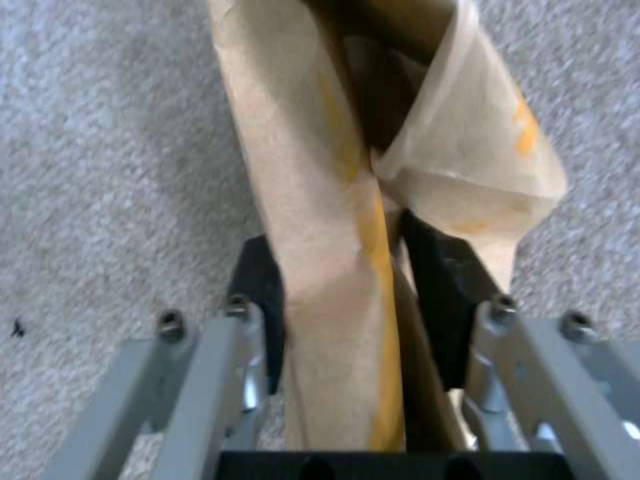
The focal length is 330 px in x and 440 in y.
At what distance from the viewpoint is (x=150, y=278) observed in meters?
0.140

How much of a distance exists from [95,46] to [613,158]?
21.1 cm

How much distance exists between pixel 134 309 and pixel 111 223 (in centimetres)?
2.9

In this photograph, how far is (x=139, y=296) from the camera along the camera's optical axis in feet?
0.461

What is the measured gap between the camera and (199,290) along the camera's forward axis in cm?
14.0

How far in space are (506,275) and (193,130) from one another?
0.138 metres

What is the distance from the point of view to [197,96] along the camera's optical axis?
131mm

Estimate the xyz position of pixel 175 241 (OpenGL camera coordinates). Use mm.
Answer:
(-61, 0, -138)

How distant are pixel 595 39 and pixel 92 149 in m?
0.203

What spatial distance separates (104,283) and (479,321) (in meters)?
0.146

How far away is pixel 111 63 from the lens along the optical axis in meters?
0.130

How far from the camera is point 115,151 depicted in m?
0.134

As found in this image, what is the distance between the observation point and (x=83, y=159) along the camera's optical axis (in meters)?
0.135

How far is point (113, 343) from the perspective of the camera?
0.469 ft

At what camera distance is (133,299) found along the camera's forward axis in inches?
5.54

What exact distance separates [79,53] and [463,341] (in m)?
0.161

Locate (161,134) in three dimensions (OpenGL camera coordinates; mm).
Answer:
(-65, 33, -133)

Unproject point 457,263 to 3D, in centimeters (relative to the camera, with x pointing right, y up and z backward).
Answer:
(4.0, -0.5, -9.5)
